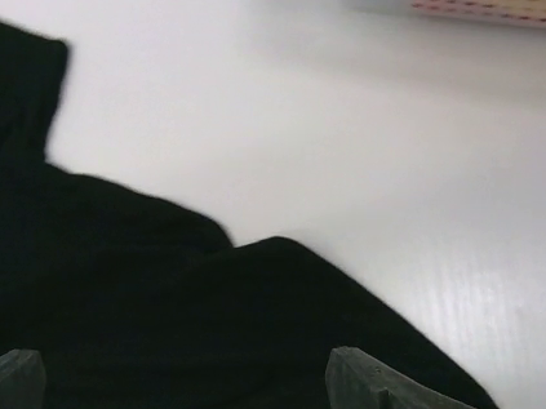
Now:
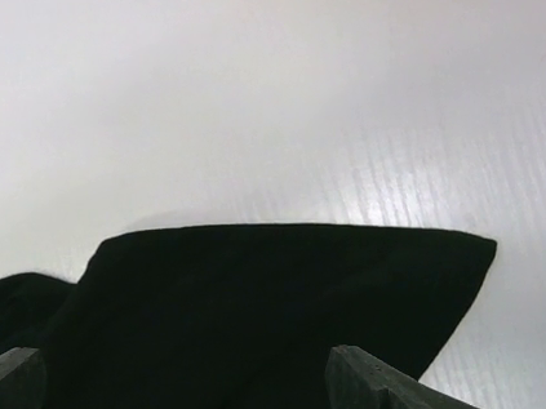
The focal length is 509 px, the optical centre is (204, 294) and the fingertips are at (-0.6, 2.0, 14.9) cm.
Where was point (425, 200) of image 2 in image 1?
[486, 293]
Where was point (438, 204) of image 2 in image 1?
[496, 297]
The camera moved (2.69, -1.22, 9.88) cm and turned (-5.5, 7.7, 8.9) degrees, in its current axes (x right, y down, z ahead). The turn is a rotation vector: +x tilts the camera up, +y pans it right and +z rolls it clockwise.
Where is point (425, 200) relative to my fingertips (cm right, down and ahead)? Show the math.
In image 1: (486, 293)
Lens distortion: small, but the shift is too small to rely on once the turn is undone
Depth ~ 22.3 cm
Right of the camera = (x - centre x) * depth / focal length = (425 - 204) * 22.3 / 509 = 9.7 cm
Down from the camera = (y - centre y) * depth / focal length = (200 - 294) * 22.3 / 509 = -4.1 cm
From the fingertips = (right, down, depth) - fingertips = (9.7, -4.1, 22.3) - (-0.6, 2.0, 14.9) = (10.3, -6.1, 7.4) cm
Would closing now pinch that exact spot? no
